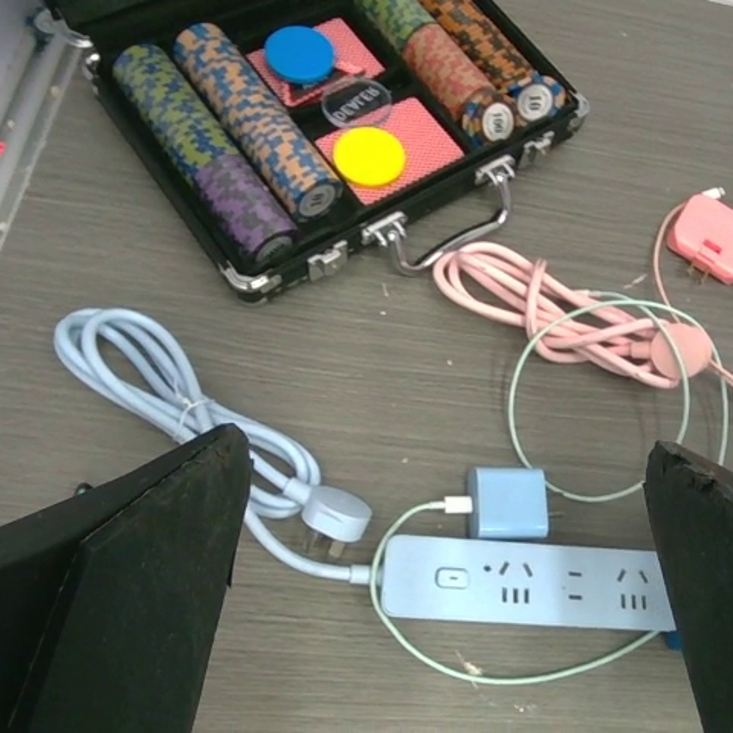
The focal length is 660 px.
Question: Which way should the wrist camera pan, left or right, to bring the light blue charger to the middle of the image?
Answer: right

Question: After turning this image 90 degrees to the left, is the strip in the bottom or top half?
Answer: top

